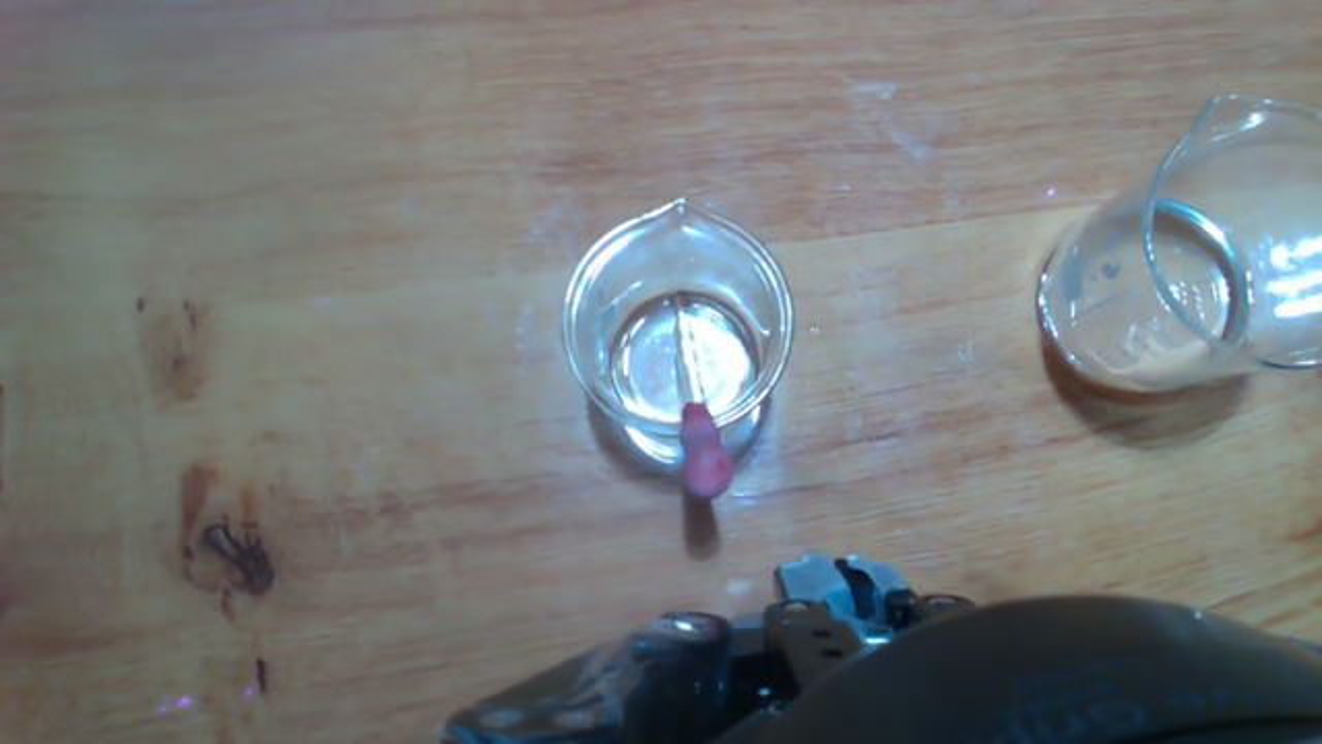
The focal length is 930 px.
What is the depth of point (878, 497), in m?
0.366
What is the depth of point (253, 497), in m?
0.372
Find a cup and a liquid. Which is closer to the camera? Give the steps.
Cup: at (1141, 333), depth ≈ 30.9 cm
Liquid: at (686, 360), depth ≈ 37.6 cm
Compare the depths: 30.9 < 37.6
Closer: cup
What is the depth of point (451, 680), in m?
0.360
